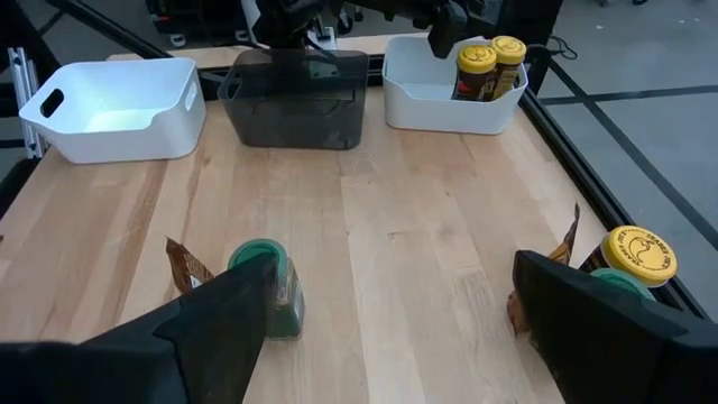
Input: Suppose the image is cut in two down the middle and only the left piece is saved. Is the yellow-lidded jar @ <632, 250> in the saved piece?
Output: no
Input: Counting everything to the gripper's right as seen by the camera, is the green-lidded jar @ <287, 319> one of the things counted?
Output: no
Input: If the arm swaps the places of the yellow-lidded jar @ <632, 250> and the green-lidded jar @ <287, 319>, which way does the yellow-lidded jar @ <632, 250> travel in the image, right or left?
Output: left
